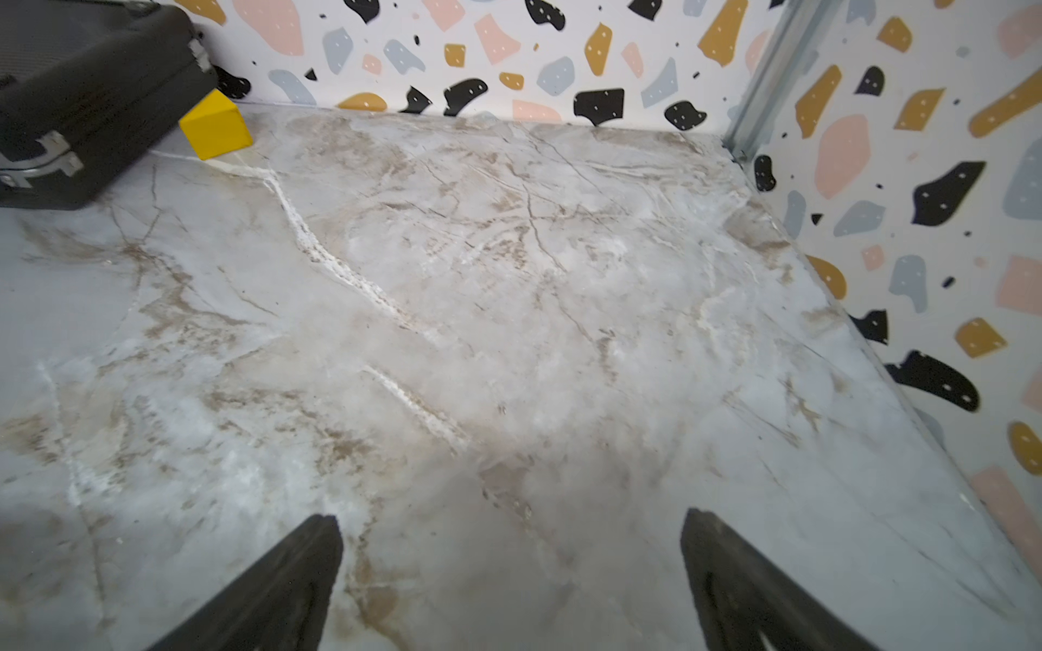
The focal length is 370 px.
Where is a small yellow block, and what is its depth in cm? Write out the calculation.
Position in the image: (217, 132)
Endpoints: (190, 143), (239, 113)
Size in pixels = sqrt((239 - 190)^2 + (143 - 113)^2) = 57 px
Real size ≈ 4.2 cm
Distance from the camera = focal length * real size / size in pixels = 370 * 4.2 / 57 = 27.3 cm
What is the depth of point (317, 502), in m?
0.15
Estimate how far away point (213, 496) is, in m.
0.15
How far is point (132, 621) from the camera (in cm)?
12.8
